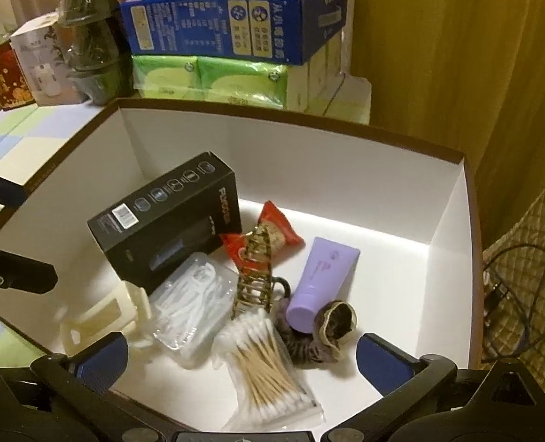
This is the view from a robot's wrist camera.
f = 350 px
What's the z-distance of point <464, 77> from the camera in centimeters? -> approx. 53.5 centimeters
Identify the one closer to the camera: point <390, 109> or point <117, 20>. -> point <117, 20>
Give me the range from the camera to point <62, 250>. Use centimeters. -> approx. 30.0 centimeters
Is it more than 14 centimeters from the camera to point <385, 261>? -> yes
